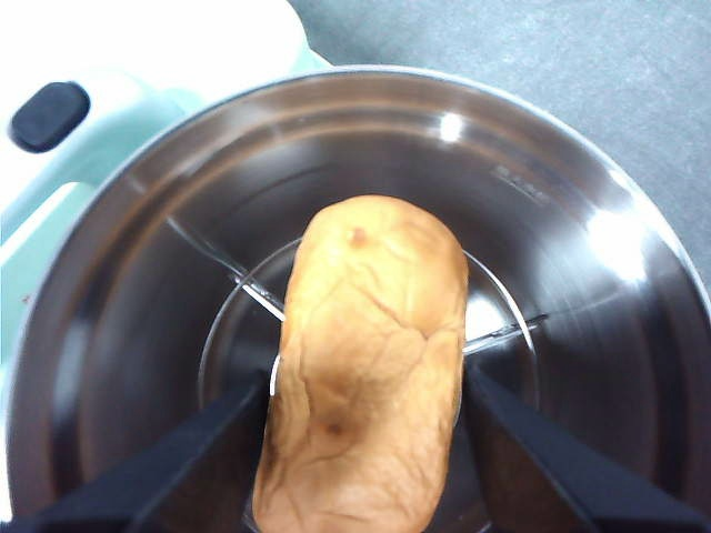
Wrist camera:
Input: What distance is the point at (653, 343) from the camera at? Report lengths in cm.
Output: From where the picture was taken, the point at (653, 343) is about 11.0 centimetres away.
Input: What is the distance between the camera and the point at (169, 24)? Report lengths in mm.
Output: The point at (169, 24) lies at roughly 177 millimetres from the camera.
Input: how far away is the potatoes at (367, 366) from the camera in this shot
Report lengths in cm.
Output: Seen from the camera, the potatoes at (367, 366) lies at a depth of 9.5 centimetres.
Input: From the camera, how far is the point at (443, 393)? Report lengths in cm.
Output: In this image, the depth of the point at (443, 393) is roughly 9.7 centimetres.
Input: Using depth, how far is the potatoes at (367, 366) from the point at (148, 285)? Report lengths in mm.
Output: Straight-line distance, the potatoes at (367, 366) to the point at (148, 285): 70 millimetres.
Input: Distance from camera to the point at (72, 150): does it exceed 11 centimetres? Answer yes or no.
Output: Yes.
